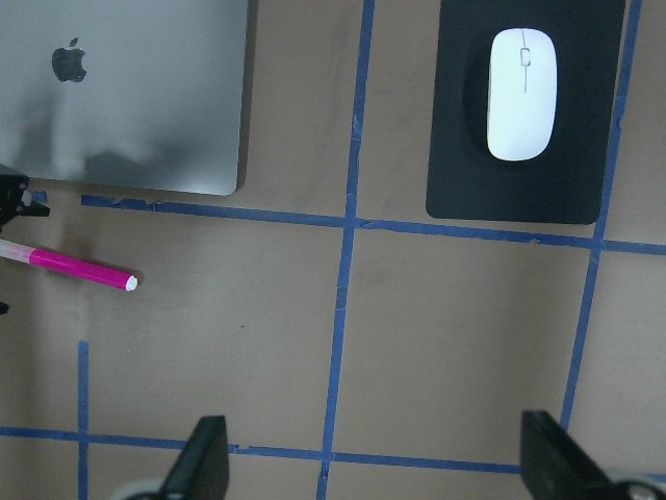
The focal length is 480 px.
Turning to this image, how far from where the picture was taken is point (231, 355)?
47.6cm

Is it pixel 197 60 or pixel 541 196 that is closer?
pixel 197 60

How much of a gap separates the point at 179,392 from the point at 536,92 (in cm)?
43.5

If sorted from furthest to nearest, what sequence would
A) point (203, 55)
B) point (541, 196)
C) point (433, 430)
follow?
point (433, 430)
point (541, 196)
point (203, 55)

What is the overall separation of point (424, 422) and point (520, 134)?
0.29m

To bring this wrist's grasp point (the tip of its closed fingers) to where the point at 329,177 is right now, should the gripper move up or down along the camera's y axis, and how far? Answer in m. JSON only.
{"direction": "up", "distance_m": 0.125}

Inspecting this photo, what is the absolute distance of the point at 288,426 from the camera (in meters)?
0.49

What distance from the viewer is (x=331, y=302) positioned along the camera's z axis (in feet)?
1.54

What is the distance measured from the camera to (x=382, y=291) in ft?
1.54

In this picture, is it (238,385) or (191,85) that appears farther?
(238,385)

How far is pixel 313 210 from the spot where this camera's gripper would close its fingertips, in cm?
31.1

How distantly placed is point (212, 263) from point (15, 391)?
24.0cm

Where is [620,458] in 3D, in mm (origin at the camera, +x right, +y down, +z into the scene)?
(297, 217, 501)

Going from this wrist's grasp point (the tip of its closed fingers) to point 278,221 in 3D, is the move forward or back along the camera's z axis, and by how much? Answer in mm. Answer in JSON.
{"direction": "forward", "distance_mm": 296}

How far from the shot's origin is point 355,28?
0.43 meters

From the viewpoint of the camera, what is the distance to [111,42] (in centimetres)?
42.4

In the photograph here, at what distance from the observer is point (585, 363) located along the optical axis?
48.4 cm

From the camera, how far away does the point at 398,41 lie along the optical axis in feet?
1.42

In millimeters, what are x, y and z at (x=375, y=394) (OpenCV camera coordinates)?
(40, 144, 485)

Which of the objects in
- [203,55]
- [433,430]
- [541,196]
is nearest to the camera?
[203,55]

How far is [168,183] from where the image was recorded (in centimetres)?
44.3

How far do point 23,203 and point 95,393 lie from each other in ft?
0.69

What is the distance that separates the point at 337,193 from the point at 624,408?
36.6 centimetres

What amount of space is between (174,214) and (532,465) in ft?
1.28

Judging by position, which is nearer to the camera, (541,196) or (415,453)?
(541,196)

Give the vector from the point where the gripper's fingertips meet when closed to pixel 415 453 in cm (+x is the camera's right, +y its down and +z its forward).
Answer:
(7.1, 15.1, 33.6)

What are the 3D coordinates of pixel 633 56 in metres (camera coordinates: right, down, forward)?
(0.272, -0.176, 0.438)
